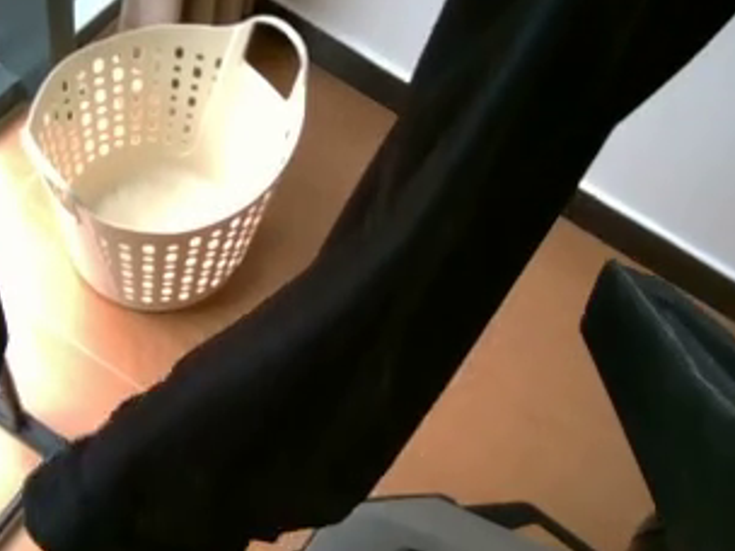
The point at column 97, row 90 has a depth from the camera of 125 cm.
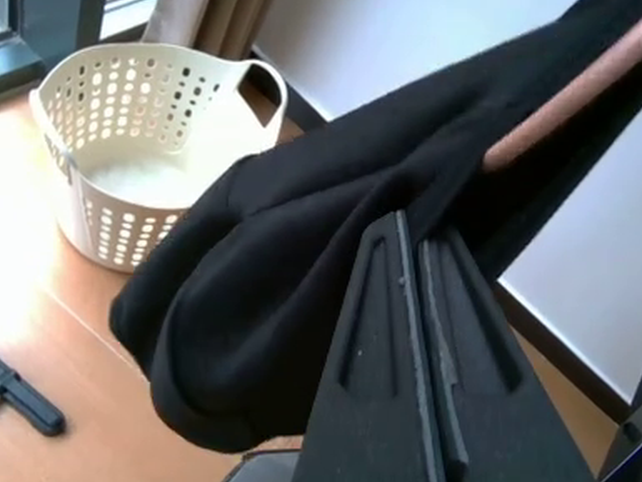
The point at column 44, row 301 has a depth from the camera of 108 cm.
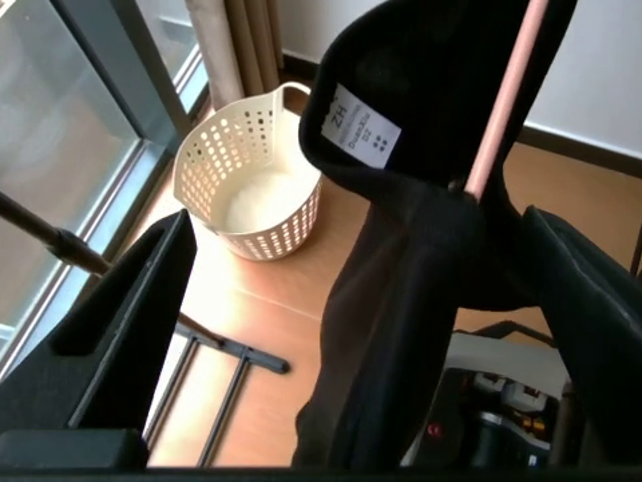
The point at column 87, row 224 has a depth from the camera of 135 cm.
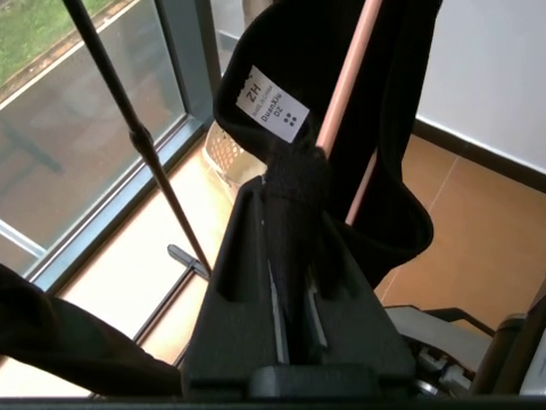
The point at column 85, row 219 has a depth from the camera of 138 cm.
